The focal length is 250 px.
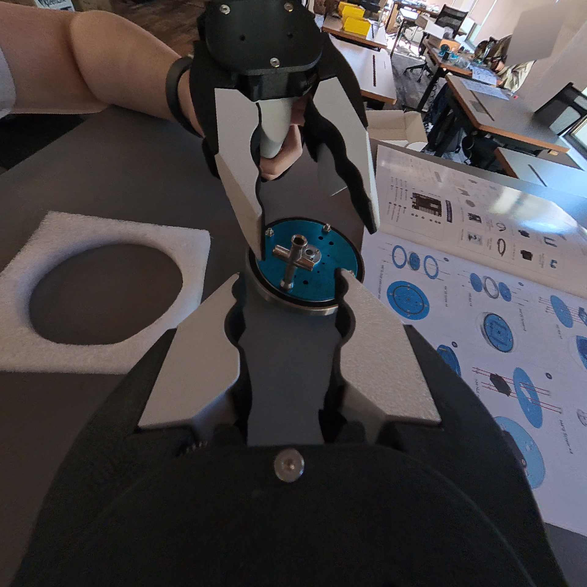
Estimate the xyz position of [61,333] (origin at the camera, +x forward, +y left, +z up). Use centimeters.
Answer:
(15.4, 14.5, -2.5)

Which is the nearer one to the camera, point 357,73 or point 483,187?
point 483,187

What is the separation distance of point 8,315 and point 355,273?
22.2cm

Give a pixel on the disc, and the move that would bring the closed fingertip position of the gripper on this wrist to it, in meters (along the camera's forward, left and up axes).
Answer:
(343, 257), offset (0.046, -0.042, 0.016)

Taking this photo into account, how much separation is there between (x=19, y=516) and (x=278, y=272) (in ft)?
0.57

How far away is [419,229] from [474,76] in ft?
12.73

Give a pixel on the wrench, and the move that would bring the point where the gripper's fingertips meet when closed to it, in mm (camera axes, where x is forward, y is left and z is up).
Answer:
(293, 260), offset (-6, -2, 6)

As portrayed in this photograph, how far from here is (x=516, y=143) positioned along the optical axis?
6.409 ft

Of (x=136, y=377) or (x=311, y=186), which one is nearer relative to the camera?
(x=136, y=377)

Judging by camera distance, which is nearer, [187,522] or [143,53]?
[187,522]

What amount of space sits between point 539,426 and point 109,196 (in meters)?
0.39

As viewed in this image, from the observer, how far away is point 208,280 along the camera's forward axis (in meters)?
0.19

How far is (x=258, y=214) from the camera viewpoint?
0.14 meters

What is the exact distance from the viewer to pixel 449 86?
2.36 meters

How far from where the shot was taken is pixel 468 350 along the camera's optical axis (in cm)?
20.1

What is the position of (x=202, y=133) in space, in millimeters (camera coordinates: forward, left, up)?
(235, 87, 153)

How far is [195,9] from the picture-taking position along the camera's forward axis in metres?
4.54

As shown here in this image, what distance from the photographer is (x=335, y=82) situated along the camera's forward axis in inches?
6.27

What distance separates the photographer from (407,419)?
0.06 m
